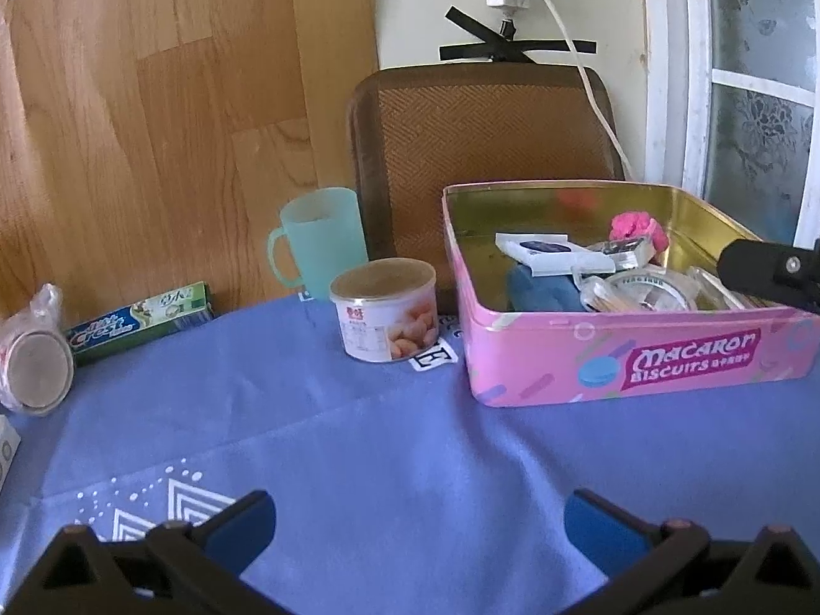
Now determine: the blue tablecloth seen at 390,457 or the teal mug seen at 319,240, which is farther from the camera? The teal mug.
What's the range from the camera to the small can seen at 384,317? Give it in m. Around 0.317 meters.
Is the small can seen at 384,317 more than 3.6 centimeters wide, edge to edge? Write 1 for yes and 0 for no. 1
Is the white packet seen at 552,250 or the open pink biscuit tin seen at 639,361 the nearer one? The open pink biscuit tin.
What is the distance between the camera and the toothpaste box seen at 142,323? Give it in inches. Around 16.1 inches.
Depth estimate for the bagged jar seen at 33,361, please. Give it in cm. Around 31.5 centimeters.
